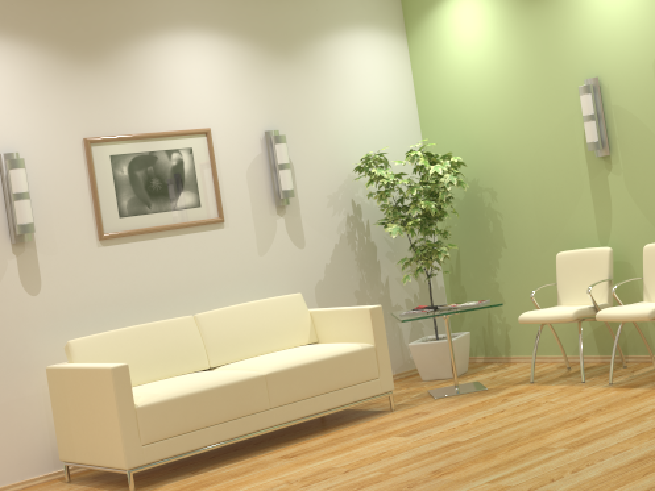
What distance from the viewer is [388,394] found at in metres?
8.17

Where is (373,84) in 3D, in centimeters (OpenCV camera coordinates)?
(38, -134, 967)

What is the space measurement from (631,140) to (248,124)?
9.37ft

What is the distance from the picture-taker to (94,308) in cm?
803

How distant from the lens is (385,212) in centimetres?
931

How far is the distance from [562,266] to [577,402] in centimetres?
155

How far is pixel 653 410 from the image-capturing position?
6.74 m

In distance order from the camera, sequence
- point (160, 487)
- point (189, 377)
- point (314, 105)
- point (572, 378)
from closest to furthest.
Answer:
point (160, 487), point (189, 377), point (572, 378), point (314, 105)

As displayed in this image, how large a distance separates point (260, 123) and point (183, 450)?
2.82 metres

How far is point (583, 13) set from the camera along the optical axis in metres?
8.41

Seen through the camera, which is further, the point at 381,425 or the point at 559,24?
the point at 559,24

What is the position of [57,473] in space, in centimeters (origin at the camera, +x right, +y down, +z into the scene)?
(-172, 146, 778)

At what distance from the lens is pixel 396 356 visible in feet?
31.5

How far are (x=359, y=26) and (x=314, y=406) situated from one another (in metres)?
3.43

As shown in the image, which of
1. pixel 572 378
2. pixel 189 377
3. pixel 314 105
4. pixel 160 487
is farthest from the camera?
pixel 314 105

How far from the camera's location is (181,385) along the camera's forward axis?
7.35 m

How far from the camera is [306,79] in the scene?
9.24 metres

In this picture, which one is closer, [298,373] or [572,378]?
[298,373]

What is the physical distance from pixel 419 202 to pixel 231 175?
1.48 metres

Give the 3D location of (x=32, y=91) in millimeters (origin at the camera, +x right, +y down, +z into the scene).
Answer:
(-1930, -1018, 7867)

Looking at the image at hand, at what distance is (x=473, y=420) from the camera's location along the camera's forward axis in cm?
735

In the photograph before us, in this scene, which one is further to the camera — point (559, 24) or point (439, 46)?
point (439, 46)

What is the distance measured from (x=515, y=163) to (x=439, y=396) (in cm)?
202
